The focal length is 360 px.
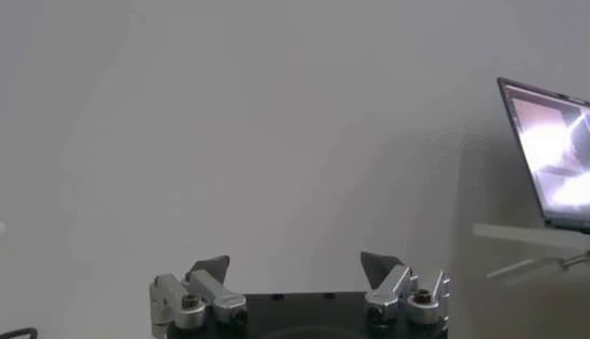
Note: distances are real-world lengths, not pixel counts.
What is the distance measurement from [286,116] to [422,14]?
1.065 feet

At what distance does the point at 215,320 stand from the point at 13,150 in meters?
0.430

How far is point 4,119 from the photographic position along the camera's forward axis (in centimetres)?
42.6

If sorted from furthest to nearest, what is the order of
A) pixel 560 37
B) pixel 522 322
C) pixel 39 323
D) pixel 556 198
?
pixel 560 37, pixel 522 322, pixel 556 198, pixel 39 323

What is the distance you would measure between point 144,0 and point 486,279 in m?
0.694

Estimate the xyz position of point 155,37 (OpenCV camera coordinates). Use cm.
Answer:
(-19.1, -18.0, 49.0)

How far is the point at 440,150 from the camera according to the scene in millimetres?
622

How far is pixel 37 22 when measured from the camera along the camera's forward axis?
1.453ft

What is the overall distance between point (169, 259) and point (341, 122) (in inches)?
12.82

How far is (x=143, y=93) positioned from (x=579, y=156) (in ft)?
2.217

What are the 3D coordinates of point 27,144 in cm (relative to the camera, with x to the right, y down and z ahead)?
(-33.2, -3.1, 43.2)

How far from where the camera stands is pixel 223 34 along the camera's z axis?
1.712 feet

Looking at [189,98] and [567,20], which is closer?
[189,98]

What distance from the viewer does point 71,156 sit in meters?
0.447

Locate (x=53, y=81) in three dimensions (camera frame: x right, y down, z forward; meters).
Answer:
(-0.306, -0.111, 0.446)

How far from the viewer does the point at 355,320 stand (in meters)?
0.145

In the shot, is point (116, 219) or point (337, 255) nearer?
point (116, 219)

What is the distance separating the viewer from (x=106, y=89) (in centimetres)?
46.5

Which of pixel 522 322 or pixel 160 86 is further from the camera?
pixel 522 322

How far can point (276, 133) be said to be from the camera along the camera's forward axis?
1.750ft

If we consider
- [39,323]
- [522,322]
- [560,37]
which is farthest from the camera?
[560,37]

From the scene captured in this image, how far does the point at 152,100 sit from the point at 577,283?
594 mm

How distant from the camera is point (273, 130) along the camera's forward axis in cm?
53.2
